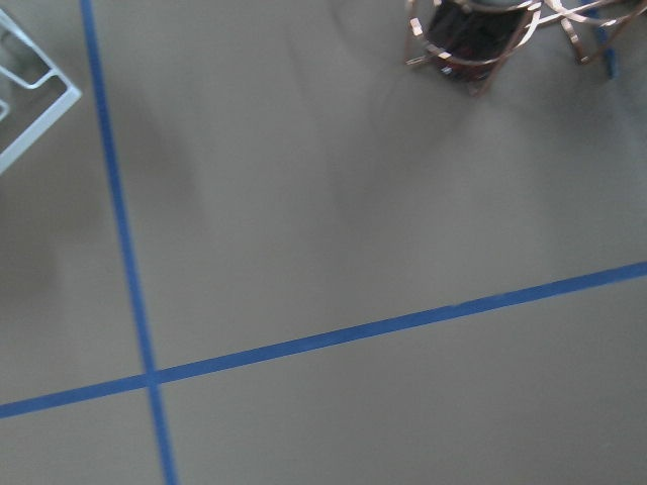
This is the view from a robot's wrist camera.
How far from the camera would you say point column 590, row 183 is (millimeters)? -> 350mm
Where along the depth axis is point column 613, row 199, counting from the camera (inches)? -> 13.7in
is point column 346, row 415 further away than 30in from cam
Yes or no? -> no
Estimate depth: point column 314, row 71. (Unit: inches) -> 14.9in
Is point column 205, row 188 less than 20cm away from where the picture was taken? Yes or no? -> no
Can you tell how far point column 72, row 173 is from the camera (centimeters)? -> 38.2cm
